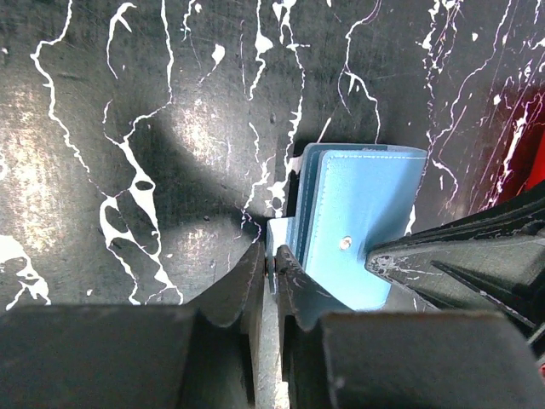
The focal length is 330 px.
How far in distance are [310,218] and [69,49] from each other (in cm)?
12.3

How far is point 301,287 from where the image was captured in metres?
0.098

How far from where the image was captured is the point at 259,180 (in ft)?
0.555

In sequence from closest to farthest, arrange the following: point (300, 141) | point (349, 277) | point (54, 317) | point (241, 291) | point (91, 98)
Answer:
1. point (54, 317)
2. point (241, 291)
3. point (91, 98)
4. point (300, 141)
5. point (349, 277)

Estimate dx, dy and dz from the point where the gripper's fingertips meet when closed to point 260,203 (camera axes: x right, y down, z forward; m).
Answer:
(-0.005, -0.022, 0.025)

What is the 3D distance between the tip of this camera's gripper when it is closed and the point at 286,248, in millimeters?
21

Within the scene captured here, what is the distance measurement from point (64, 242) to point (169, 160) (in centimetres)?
5.7

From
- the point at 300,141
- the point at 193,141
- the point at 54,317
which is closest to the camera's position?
the point at 54,317

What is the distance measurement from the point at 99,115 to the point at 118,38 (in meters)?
0.030

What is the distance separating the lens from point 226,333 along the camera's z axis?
2.47 inches

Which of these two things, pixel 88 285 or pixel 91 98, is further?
pixel 88 285

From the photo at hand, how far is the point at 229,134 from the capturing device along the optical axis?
0.155 meters

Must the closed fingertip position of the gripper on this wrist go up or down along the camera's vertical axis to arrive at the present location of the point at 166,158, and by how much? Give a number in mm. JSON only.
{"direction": "up", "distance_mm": 41}

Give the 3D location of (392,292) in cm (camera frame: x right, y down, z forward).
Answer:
(8.7, 6.3, 24.4)

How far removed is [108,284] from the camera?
0.512ft

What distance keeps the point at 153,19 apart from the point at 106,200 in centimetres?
7.6

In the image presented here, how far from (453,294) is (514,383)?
0.155 m

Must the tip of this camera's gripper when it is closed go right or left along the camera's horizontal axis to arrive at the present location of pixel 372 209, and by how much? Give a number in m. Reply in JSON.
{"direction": "right", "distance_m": 0.056}

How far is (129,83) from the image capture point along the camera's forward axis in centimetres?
13.2

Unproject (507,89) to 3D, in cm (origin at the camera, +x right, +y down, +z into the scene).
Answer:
(15.6, -7.9, 21.9)

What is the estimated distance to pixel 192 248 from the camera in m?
0.167

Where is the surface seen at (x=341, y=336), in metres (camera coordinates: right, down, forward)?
(0.009, 0.017, 0.043)

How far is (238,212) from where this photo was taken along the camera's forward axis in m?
0.171

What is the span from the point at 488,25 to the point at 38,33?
0.752 feet

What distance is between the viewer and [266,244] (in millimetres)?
184

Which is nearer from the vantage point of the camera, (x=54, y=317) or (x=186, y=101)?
(x=54, y=317)
